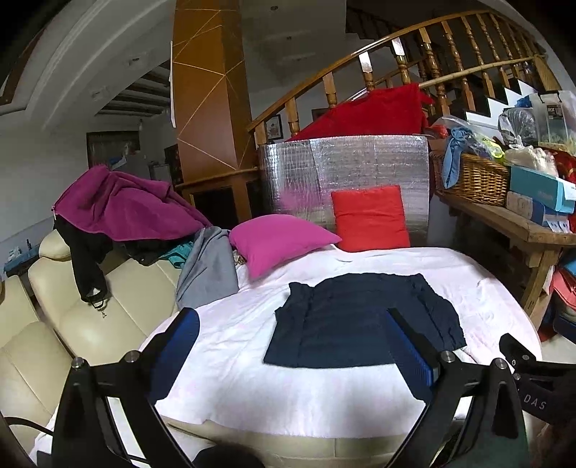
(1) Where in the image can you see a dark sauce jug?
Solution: I don't see a dark sauce jug.
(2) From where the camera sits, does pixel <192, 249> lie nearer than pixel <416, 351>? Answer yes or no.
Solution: no
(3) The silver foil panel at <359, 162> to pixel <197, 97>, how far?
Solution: 102.1 cm
